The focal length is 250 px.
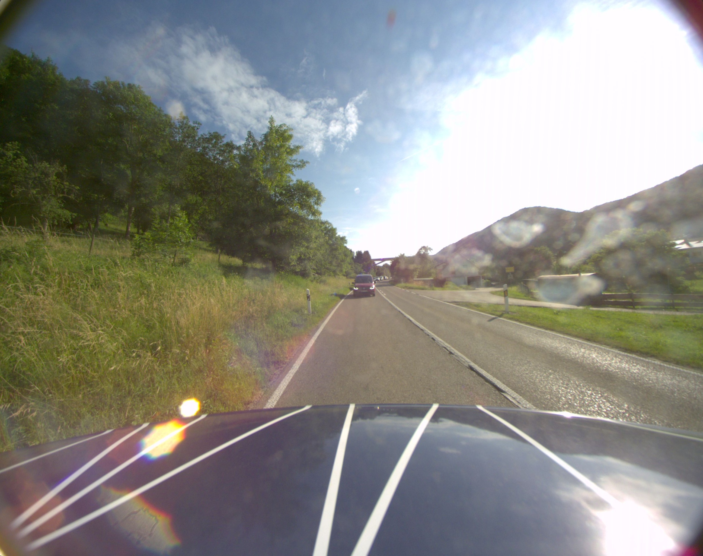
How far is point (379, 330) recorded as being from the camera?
765 cm

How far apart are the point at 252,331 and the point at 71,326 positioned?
3630mm

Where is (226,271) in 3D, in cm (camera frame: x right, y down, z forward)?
(-730, -53, 1426)

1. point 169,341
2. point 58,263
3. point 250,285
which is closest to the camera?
point 169,341

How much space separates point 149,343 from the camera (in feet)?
15.6

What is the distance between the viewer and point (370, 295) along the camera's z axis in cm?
2133

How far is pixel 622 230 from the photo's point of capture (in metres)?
36.0

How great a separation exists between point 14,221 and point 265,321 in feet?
113

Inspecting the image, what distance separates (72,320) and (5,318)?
84 centimetres

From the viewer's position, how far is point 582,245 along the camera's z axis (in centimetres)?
7746

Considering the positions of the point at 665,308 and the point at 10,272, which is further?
the point at 665,308

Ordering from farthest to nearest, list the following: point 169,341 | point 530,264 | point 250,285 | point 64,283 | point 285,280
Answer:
point 530,264 → point 285,280 → point 250,285 → point 64,283 → point 169,341

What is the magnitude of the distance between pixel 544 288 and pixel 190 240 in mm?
24694

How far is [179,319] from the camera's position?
18.5ft

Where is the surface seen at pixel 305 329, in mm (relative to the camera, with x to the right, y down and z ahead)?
(-1474, 1512, 7721)

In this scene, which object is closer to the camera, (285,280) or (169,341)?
(169,341)

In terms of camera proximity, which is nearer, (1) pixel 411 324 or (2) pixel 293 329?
(2) pixel 293 329

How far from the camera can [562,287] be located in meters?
18.8

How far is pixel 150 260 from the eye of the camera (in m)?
9.40

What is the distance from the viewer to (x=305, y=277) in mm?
26393

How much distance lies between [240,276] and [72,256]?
6.66 meters

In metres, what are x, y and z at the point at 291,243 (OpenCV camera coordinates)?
(-4.52, -2.71, 18.07)

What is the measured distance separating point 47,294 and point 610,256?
169 feet
